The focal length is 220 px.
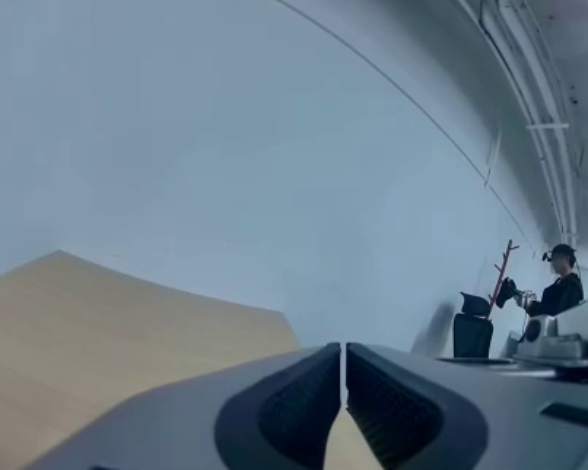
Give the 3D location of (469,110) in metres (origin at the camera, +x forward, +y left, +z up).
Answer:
(1.243, -1.326, 1.008)

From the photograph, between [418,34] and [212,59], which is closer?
[212,59]

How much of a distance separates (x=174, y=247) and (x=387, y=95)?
1265 mm

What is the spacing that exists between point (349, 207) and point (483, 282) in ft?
5.862

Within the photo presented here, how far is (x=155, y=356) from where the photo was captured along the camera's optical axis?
0.466 m

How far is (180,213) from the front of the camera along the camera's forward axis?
823 millimetres

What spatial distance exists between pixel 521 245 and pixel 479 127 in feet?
6.106

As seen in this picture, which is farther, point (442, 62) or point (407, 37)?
point (442, 62)

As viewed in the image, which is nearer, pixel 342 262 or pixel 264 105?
pixel 264 105

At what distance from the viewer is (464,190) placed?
1328 millimetres

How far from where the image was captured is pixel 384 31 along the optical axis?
0.941 m

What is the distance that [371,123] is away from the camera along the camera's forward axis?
3.300 feet

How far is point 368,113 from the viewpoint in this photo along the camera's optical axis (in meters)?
0.992

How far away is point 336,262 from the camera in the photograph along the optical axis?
3.491 feet

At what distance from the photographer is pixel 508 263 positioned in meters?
1.797

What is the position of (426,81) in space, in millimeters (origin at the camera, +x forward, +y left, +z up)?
(1079, -812, 1017)

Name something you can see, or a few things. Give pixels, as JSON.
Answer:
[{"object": "tabletop", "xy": [48, 329]}]

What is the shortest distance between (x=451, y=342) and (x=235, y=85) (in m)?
2.465
